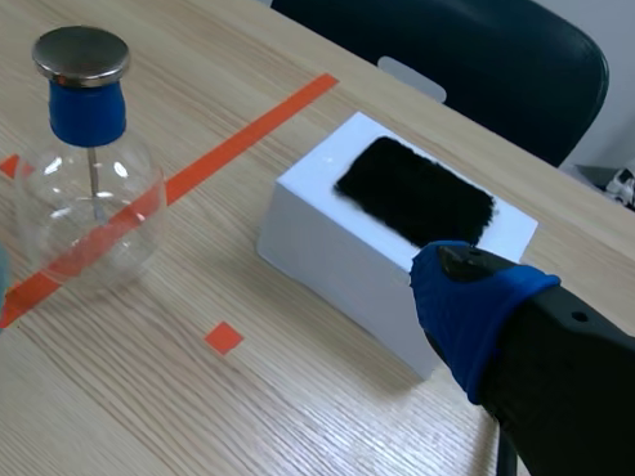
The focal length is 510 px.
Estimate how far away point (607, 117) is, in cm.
154.1
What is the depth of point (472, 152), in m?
0.521
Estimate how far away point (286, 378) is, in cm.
33.2
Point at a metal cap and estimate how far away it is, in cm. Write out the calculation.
Location: (72, 55)
Edges: (32, 56), (129, 56)
Span in the image = 129 - 32 = 97 px
Physical span ≈ 4.5 cm
Distance = focal length * physical span / span in the image = 510 * 4.5 / 97 = 23.7 cm
